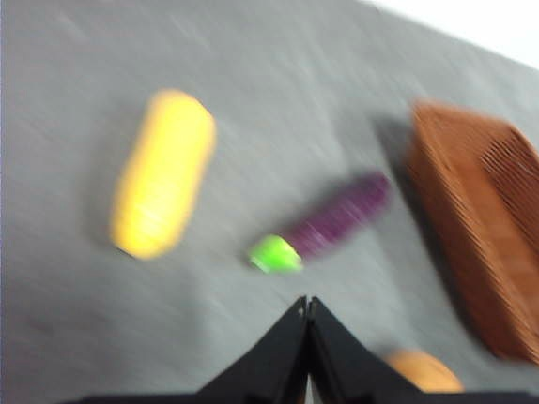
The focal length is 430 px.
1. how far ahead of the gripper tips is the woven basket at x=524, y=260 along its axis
The woven basket at x=524, y=260 is 315 mm ahead.
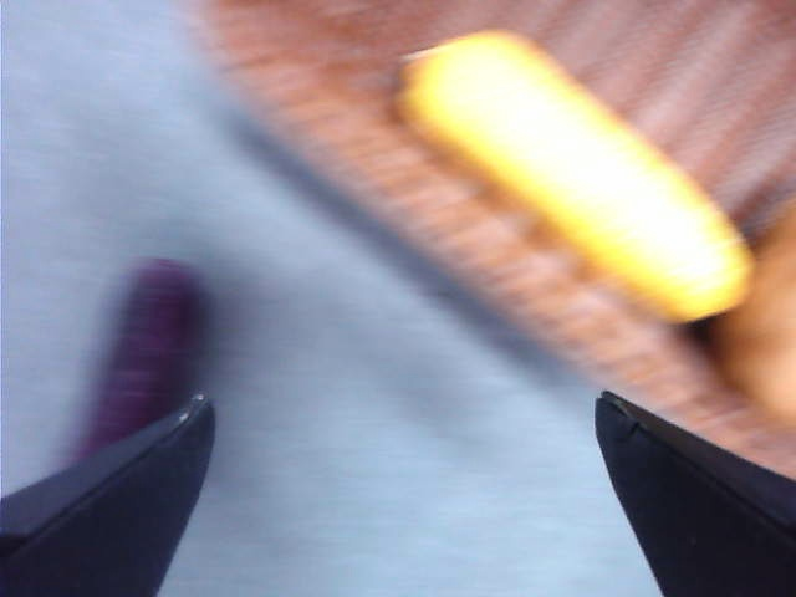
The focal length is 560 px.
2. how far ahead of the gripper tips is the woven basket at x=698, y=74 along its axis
The woven basket at x=698, y=74 is 166 mm ahead.
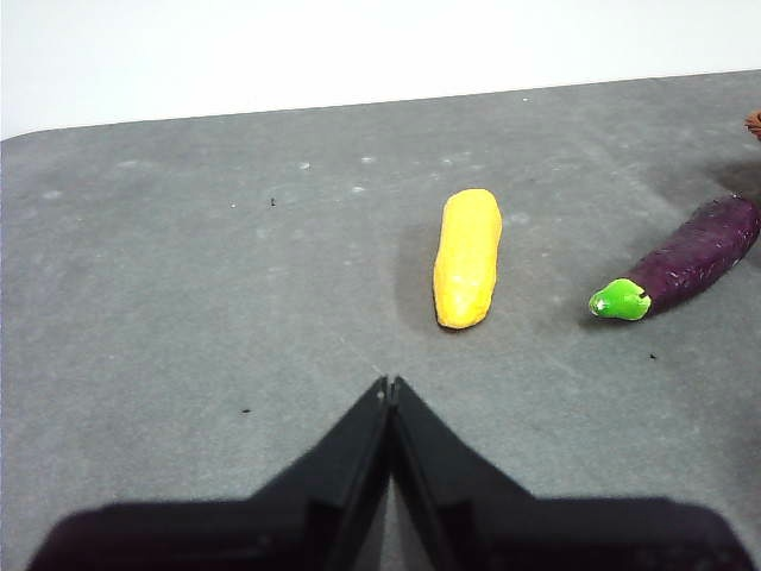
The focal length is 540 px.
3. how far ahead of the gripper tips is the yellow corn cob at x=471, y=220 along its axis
The yellow corn cob at x=471, y=220 is 229 mm ahead.
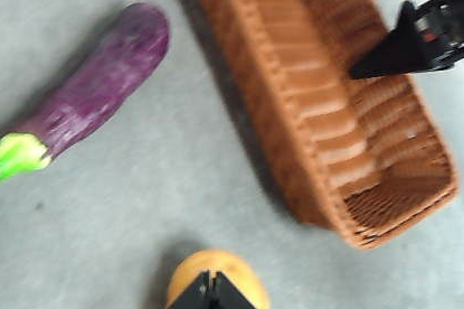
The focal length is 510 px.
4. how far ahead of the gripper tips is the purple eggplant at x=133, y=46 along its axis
The purple eggplant at x=133, y=46 is 213 mm ahead.
